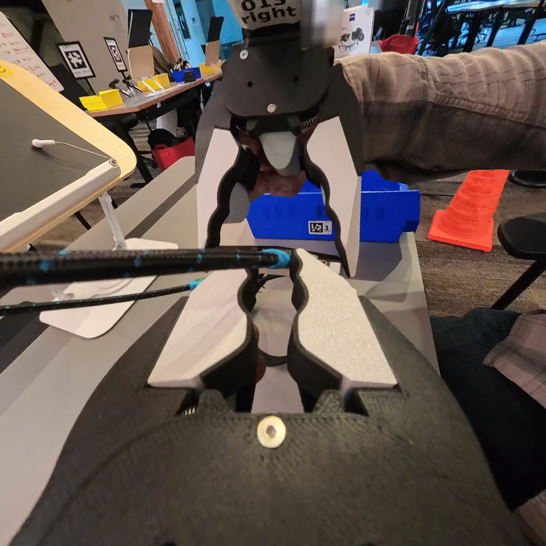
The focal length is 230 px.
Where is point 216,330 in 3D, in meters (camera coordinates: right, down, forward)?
(-0.019, 0.019, 0.078)

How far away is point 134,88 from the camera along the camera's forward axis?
7.759 feet

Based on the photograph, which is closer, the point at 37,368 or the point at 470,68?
the point at 470,68

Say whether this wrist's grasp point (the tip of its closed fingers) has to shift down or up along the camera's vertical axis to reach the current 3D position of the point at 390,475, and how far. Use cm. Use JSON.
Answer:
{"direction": "down", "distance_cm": 4.8}

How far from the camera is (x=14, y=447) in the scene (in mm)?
264

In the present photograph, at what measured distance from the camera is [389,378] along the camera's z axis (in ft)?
0.207

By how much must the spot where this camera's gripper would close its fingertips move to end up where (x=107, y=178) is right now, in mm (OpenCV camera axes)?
(-258, -137, 213)

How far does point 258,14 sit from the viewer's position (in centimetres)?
13.2

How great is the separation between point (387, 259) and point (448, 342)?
142 millimetres

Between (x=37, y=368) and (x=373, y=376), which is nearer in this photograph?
(x=373, y=376)

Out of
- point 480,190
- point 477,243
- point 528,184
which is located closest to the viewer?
point 480,190

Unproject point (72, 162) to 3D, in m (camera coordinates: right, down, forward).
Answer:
(-0.299, -0.165, 0.342)

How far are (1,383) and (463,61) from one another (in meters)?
0.666

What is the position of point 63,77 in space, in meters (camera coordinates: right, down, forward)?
(-2.210, -2.058, 2.414)

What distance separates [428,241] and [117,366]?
162.1cm

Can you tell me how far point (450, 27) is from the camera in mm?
3828

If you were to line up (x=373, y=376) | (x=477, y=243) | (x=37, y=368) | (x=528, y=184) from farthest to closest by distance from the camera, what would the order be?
(x=528, y=184) > (x=477, y=243) > (x=37, y=368) > (x=373, y=376)

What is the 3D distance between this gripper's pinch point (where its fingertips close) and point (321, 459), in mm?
109

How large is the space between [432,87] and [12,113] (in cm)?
53.0

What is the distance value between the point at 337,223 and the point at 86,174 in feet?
1.237

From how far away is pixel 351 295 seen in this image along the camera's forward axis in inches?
3.64

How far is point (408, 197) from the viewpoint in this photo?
33.0 centimetres

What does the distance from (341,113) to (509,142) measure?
0.693ft

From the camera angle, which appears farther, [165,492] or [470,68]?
[470,68]

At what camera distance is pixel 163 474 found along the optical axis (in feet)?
0.141

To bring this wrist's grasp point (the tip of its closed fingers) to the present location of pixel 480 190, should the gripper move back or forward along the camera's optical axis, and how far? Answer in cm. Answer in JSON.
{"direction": "forward", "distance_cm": 98.1}

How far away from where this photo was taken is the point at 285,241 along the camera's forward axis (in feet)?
1.467
